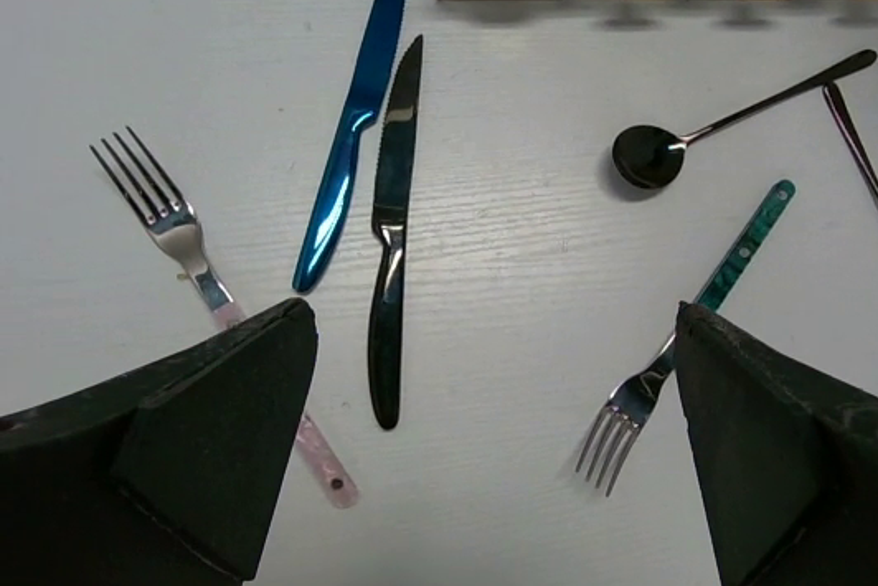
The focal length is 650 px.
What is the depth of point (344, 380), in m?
0.331
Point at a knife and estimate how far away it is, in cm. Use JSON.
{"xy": [401, 116], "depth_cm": 36.2}
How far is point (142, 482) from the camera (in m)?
0.083
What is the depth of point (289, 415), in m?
0.134
